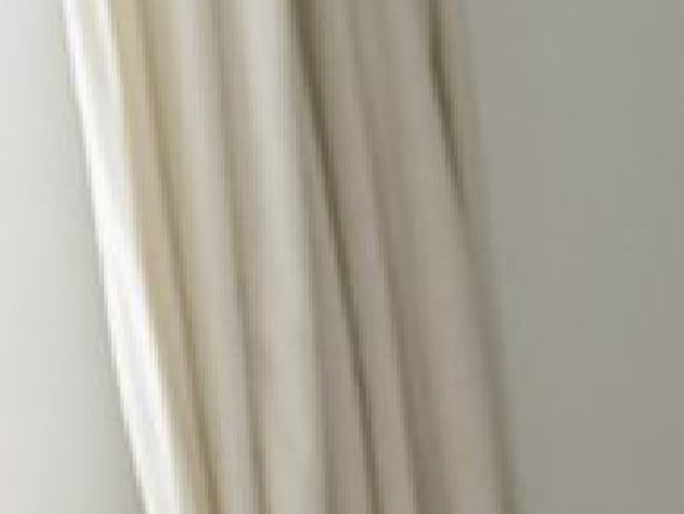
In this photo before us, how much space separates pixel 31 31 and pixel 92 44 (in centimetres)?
12

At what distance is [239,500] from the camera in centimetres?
257

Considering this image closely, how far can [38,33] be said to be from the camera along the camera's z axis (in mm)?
2629

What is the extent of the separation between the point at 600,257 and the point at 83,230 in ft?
1.12

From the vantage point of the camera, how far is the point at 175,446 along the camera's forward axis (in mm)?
2551

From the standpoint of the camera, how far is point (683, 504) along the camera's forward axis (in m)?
2.87

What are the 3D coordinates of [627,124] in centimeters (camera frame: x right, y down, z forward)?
(17, -8, 281)

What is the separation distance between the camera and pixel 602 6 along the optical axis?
9.14 ft

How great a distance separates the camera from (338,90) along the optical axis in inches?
101

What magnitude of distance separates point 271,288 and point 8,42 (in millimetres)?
209

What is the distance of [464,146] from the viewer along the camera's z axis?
8.68ft

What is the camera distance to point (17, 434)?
267 centimetres

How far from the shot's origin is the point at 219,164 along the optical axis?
2537 mm

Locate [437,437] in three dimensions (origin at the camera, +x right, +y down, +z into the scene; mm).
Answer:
(54, 102, 2659)

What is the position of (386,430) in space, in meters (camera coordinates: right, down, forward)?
(0.03, 0.10, 2.62)
